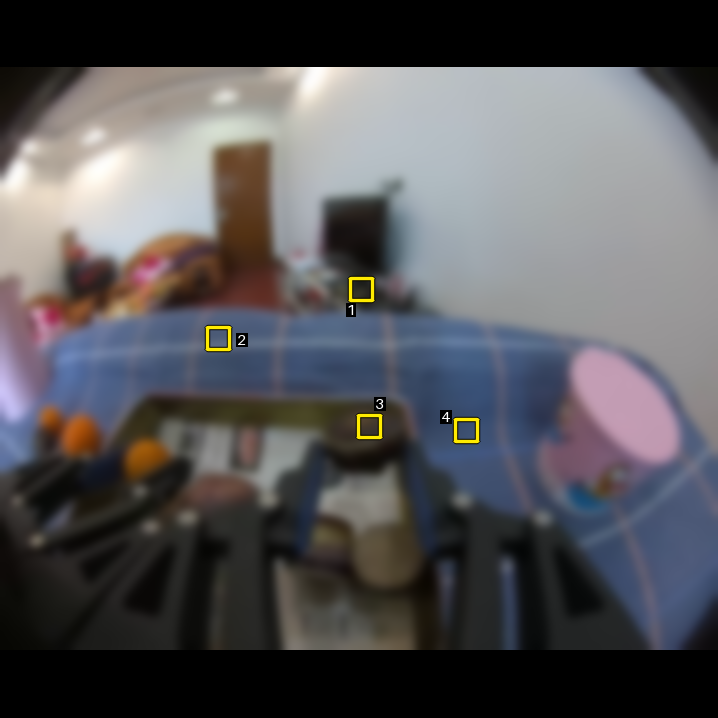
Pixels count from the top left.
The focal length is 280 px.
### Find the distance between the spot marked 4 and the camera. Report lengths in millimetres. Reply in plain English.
The depth of the spot marked 4 is 204 millimeters.

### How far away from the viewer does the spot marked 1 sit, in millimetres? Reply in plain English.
The estimated depth of the spot marked 1 from the camera is 1405 millimeters.

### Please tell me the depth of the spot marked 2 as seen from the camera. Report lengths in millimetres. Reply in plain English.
The distance between the lens and the spot marked 2 is 225 millimeters.

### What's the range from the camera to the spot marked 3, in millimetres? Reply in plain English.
The z-distance from the camera to the spot marked 3 is 114 millimeters.

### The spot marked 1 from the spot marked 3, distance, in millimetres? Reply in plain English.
In the real scene, the spot marked 1 and the spot marked 3 are separated by 1376 millimeters, point to point.

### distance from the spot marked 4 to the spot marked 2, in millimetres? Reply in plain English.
distance from the spot marked 4 to the spot marked 2 is roughly 227 millimeters

